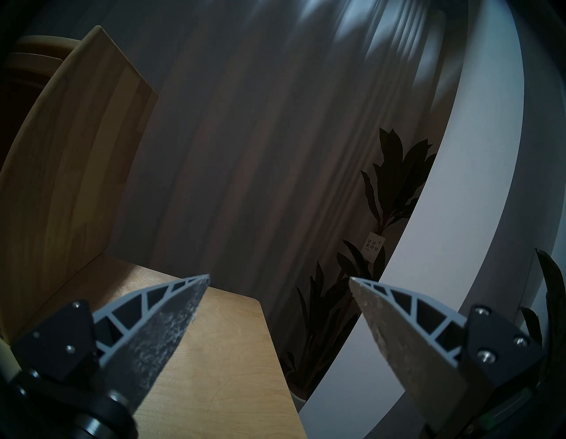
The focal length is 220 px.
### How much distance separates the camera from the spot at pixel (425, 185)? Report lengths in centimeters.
52.3cm

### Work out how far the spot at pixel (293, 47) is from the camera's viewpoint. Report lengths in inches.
39.7in

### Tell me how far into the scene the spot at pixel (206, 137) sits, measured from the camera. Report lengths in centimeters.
98.9cm

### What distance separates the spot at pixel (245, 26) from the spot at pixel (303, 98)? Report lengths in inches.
18.2in

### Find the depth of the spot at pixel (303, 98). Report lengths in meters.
1.065m

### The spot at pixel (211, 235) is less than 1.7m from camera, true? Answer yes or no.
Yes

